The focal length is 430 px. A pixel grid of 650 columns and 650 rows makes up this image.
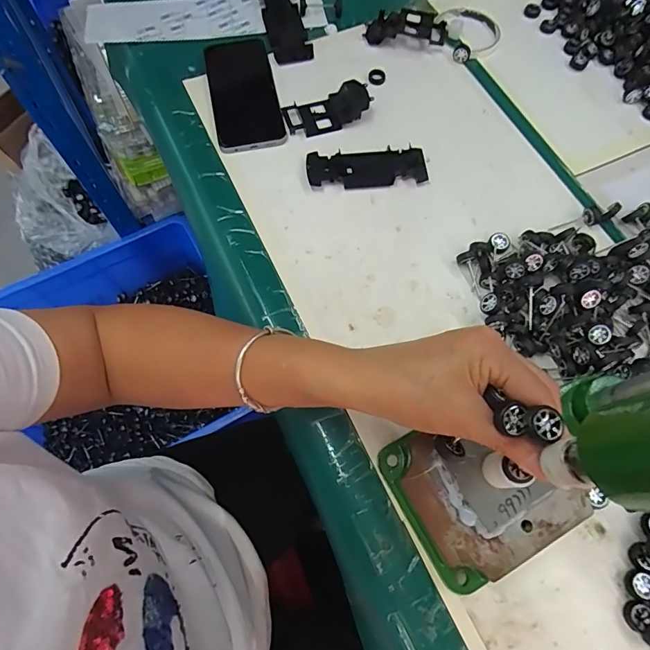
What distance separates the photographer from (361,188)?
17.86 inches

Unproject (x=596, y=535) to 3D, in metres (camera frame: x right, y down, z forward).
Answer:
(0.210, 0.162, 0.334)

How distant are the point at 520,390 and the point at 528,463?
0.04 m

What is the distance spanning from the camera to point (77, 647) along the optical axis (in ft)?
0.64

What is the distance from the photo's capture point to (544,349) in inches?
15.01

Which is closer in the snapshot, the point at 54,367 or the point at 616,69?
the point at 54,367

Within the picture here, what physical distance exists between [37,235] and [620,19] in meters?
1.17

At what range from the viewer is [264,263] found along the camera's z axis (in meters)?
0.42

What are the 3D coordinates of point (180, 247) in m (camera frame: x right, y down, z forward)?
(-0.339, -0.183, 1.012)

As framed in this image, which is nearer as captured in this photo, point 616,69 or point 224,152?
point 224,152

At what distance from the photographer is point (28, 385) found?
250mm

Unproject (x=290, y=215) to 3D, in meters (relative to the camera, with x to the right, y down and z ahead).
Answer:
(-0.035, -0.110, 0.436)

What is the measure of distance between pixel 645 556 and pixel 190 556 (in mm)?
358

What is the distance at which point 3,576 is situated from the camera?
18.3 centimetres

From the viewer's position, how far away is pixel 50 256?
1105 millimetres

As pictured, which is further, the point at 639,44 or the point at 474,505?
the point at 639,44

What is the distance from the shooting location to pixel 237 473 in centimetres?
59.7

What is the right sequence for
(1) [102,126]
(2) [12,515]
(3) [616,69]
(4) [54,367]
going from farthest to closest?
(1) [102,126]
(3) [616,69]
(4) [54,367]
(2) [12,515]

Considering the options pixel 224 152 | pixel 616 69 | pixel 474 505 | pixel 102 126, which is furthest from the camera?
pixel 102 126

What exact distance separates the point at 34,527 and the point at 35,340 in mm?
112

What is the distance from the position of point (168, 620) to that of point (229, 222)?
0.33 m

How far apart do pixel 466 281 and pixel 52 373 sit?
34.8 cm

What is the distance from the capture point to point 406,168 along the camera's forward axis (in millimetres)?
459
